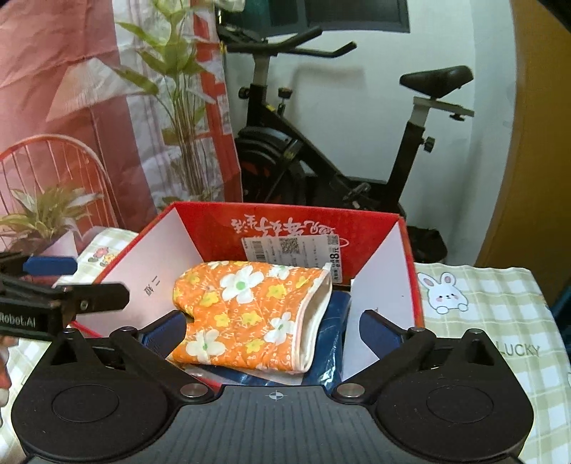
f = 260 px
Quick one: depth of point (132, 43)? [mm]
About 465 mm.
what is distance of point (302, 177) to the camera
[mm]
About 1012 mm.
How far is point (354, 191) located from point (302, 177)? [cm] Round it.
About 31 cm.
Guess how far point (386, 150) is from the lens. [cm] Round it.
About 102 cm.
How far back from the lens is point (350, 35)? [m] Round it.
About 0.80 m.
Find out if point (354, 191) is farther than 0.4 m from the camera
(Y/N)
Y.
